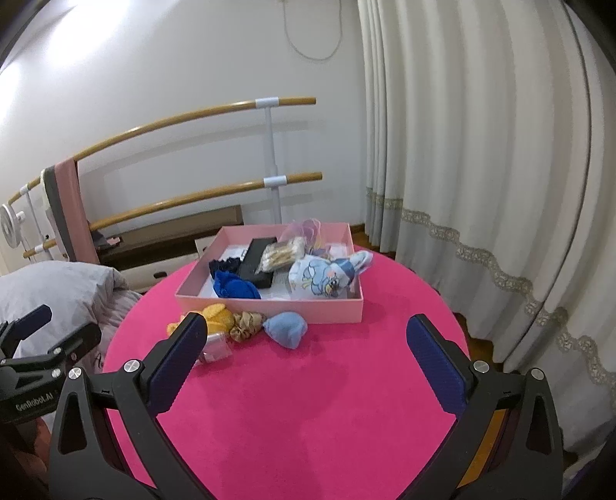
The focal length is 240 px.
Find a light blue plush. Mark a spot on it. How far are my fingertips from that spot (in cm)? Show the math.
Where the fingertips would meet: pixel (306, 313), depth ≈ 12.9 cm
Light blue plush: pixel (285, 329), depth ≈ 29.8 cm
Forward = object depth - fingertip depth = 29.8 - 12.9 = 16.9 cm
Right of the fingertips ≈ -2.7 cm
Down from the fingertips ≈ 7.0 cm
Distance = √(forward² + right² + down²) = √(16.9² + (-2.7)² + 7.0²) = 18.5 cm
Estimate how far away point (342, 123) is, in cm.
163.1
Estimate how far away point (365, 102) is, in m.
1.58
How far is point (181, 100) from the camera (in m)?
1.16
